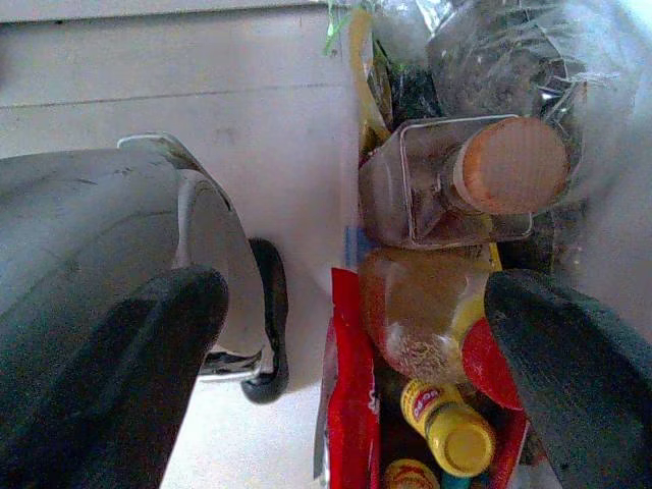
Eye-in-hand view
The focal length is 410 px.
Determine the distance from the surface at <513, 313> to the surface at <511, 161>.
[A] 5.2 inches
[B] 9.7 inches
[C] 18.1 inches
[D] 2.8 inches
D
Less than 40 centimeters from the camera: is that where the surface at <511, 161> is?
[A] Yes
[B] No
A
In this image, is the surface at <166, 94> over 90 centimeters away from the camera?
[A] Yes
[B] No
B
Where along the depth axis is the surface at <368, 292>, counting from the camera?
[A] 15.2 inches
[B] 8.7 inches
B
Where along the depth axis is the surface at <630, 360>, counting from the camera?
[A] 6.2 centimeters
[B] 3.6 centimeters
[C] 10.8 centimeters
A
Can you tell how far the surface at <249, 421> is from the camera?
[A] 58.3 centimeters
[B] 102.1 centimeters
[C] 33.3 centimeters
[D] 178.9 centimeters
A
